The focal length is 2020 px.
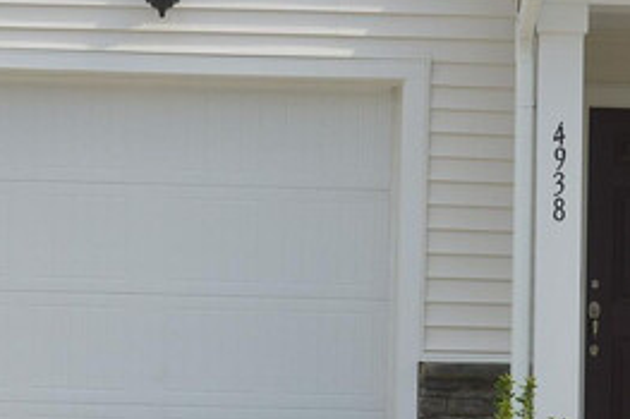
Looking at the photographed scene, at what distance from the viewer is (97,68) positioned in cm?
1062

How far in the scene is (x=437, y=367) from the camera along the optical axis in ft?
34.6

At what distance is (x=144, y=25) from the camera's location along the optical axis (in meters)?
10.6

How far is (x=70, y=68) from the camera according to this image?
10.6 metres

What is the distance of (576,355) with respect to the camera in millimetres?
9973

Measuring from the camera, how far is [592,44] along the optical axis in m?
12.0

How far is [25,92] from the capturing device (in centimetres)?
1080

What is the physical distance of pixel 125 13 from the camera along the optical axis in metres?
10.6

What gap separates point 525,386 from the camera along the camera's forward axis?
32.5ft
